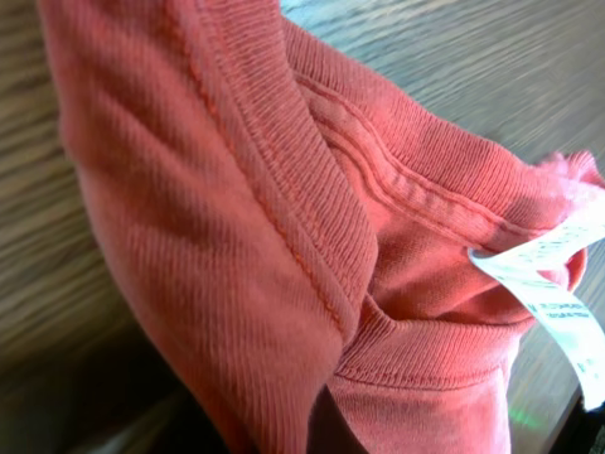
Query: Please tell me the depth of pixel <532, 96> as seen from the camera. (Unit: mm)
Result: That's 188mm.
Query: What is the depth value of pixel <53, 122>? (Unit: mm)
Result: About 65mm.
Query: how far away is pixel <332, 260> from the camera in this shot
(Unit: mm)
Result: It's 87mm away.
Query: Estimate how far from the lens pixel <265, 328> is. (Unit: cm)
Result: I'd say 7.2cm.
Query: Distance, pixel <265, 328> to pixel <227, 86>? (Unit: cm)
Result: ~4.4cm
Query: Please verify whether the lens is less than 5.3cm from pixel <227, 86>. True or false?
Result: false
